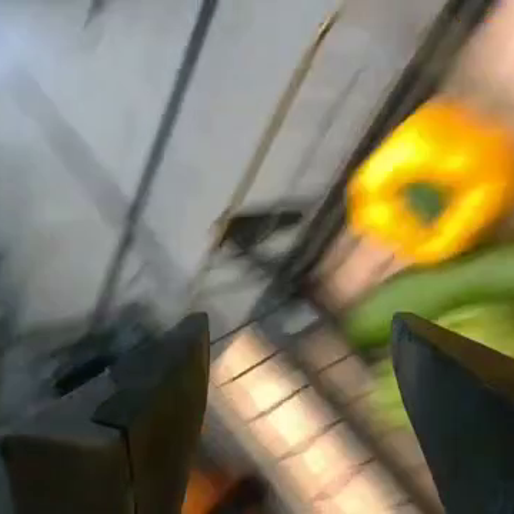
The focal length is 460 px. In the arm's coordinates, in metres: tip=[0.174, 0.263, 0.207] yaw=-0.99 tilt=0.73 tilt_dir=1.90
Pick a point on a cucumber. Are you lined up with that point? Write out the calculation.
Cucumber: pixel (484, 279)
Spot straight below the gripper: (496, 253)
Offset right in the image ≈ -0.003 m
Offset up in the image ≈ -0.012 m
Image right, in the arm's axes = (cos(yaw), sin(yaw)) = (cos(-0.99), sin(-0.99)) = (0.549, -0.836)
Image up, in the arm's axes = (-sin(yaw), cos(yaw)) = (0.836, 0.549)
Move = offset right * image right + offset up * image up = -0.003 * (0.549, -0.836) + (-0.012) * (0.836, 0.549) = (-0.012, -0.004) m
Goal = tip + move = (0.174, 0.263) + (-0.012, -0.004) = (0.162, 0.259) m
Length of the move = sqrt((-0.012)^2 + (-0.004)^2) = 0.013 m
Lined up (within 0.02 m)? 0.013 < 0.02, so yes
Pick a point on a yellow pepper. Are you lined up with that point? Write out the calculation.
Yellow pepper: pixel (434, 177)
Spot straight below the gripper: (496, 253)
Offset right in the image ≈ -0.024 m
Offset up in the image ≈ 0.038 m
Image right, in the arm's axes = (cos(yaw), sin(yaw)) = (cos(-0.99), sin(-0.99)) = (0.549, -0.836)
Image up, in the arm's axes = (-sin(yaw), cos(yaw)) = (0.836, 0.549)
Move = offset right * image right + offset up * image up = -0.024 * (0.549, -0.836) + 0.038 * (0.836, 0.549) = (0.019, 0.041) m
Goal = tip + move = (0.174, 0.263) + (0.019, 0.041) = (0.193, 0.304) m
Length of the move = sqrt(0.019^2 + 0.041^2) = 0.045 m
Lined up (within 0.02 m)? 0.045 >= 0.02, so no
